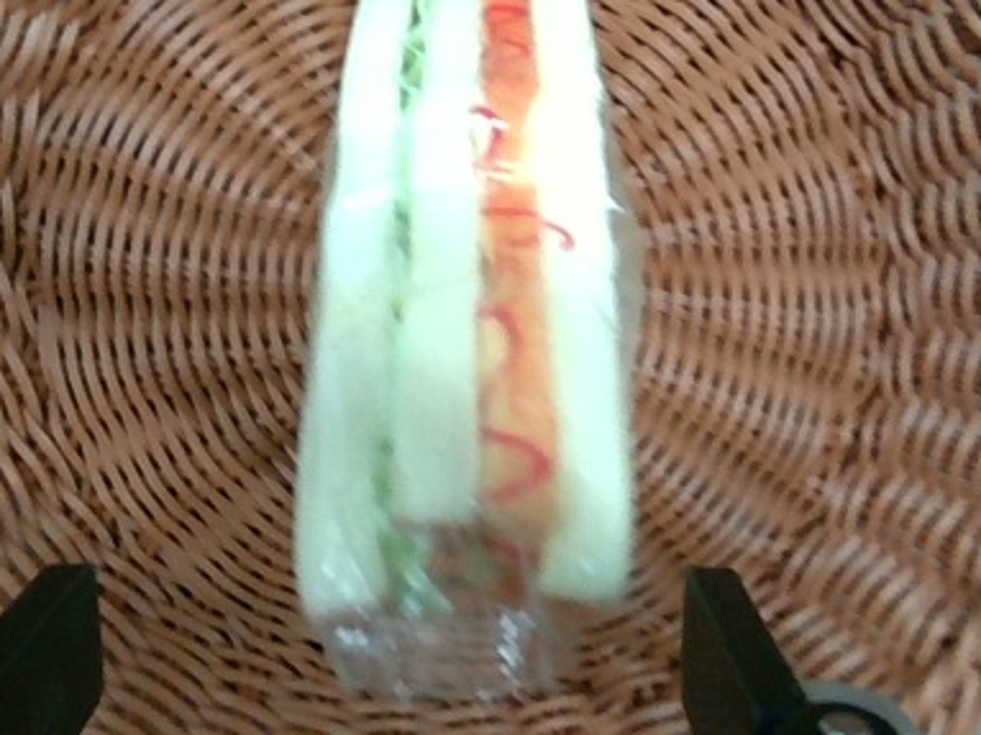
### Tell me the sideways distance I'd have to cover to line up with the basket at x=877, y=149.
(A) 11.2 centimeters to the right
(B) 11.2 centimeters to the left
A

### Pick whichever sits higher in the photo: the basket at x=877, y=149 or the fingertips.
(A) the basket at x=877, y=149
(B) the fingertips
A

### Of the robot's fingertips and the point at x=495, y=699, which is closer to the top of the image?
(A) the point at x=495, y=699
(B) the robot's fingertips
B

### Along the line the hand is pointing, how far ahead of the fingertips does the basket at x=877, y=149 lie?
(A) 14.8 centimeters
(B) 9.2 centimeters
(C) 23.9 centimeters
B

